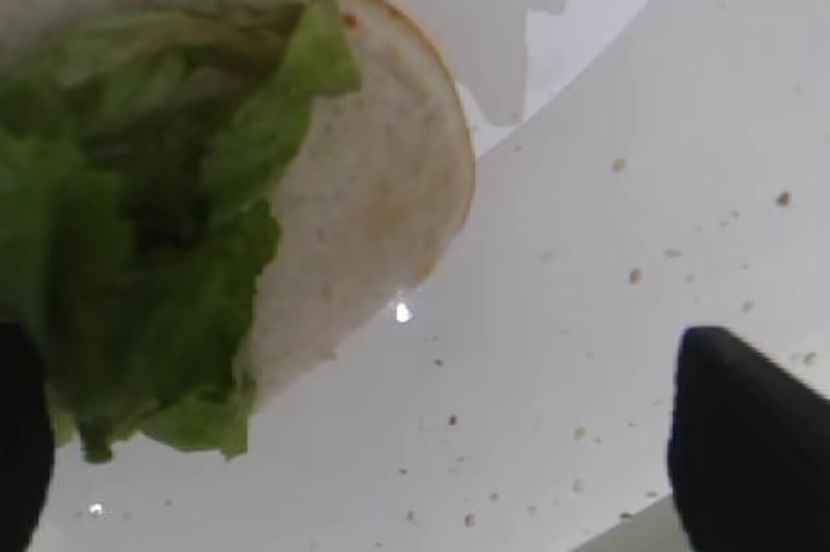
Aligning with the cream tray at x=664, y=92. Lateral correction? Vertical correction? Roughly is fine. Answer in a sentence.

You'd go 0.05 m to the right and 0.02 m up.

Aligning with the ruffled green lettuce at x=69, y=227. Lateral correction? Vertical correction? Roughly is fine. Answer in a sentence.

You'd go 0.03 m to the left and 0.02 m up.

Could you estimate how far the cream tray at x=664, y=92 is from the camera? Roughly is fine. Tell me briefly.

Estimated at 0.17 m.

